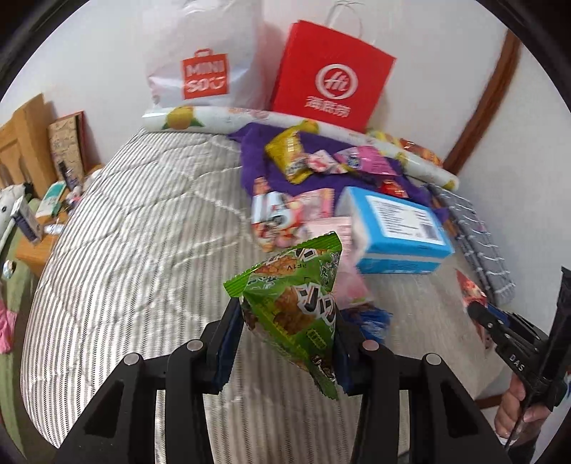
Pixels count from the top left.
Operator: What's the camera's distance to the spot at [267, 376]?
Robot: 15.2 centimetres
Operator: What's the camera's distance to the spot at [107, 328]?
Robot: 13.5 centimetres
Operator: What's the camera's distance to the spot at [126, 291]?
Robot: 16.1 centimetres
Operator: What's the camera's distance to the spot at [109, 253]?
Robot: 17.7 centimetres
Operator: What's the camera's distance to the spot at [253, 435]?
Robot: 11.9 centimetres
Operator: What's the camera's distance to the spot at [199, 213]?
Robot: 24.2 centimetres
